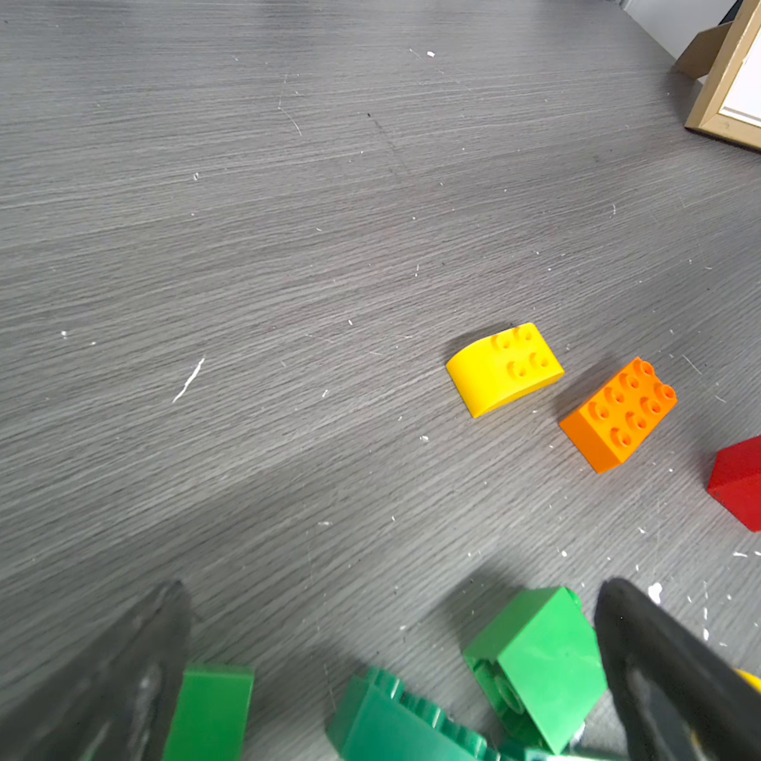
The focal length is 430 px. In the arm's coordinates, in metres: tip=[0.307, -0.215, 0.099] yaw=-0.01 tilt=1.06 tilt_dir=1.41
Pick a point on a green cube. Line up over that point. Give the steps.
Green cube: at (216, 690)
Where the gripper would land: (328, 628)
Gap right in the image ≈ -0.036 m
Gap up in the image ≈ -0.016 m
Image right, in the arm's axes = (cos(yaw), sin(yaw)) = (cos(-0.01), sin(-0.01)) = (1.000, -0.010)
Image up, in the arm's axes = (-sin(yaw), cos(yaw)) = (0.010, 1.000)
Move = gap right × image right + gap up × image up = -0.036 × (1.000, -0.010) + (-0.016) × (0.010, 1.000) = (-0.036, -0.016) m
Target = tip + move = (0.307, -0.215) + (-0.036, -0.016) = (0.271, -0.231) m
Length of the move = √((-0.036)² + (-0.016)²) = 0.039 m
Lined up already (within 0.02 m)? 0.039 ≥ 0.02, so no
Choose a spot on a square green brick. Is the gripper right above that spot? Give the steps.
Square green brick: at (533, 659)
Where the gripper would land: (328, 628)
Gap right in the image ≈ 0.068 m
Gap up in the image ≈ -0.009 m
Image right, in the arm's axes = (cos(yaw), sin(yaw)) = (cos(-0.01), sin(-0.01)) = (1.000, -0.010)
Image up, in the arm's axes = (-sin(yaw), cos(yaw)) = (0.010, 1.000)
Move = gap right × image right + gap up × image up = 0.068 × (1.000, -0.010) + (-0.009) × (0.010, 1.000) = (0.068, -0.010) m
Target = tip + move = (0.307, -0.215) + (0.068, -0.010) = (0.375, -0.225) m
Length of the move = √(0.068² + (-0.010)²) = 0.069 m
Lined up (within 0.02 m)? 0.069 ≥ 0.02, so no
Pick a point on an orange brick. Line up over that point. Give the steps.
Orange brick: at (609, 426)
Where the gripper would land: (328, 628)
Gap right in the image ≈ 0.136 m
Gap up in the image ≈ 0.084 m
Image right, in the arm's axes = (cos(yaw), sin(yaw)) = (cos(-0.01), sin(-0.01)) = (1.000, -0.010)
Image up, in the arm's axes = (-sin(yaw), cos(yaw)) = (0.010, 1.000)
Move = gap right × image right + gap up × image up = 0.136 × (1.000, -0.010) + 0.084 × (0.010, 1.000) = (0.137, 0.083) m
Target = tip + move = (0.307, -0.215) + (0.137, 0.083) = (0.444, -0.132) m
Length of the move = √(0.137² + 0.083²) = 0.160 m
Lined up already (within 0.02 m)? 0.160 ≥ 0.02, so no
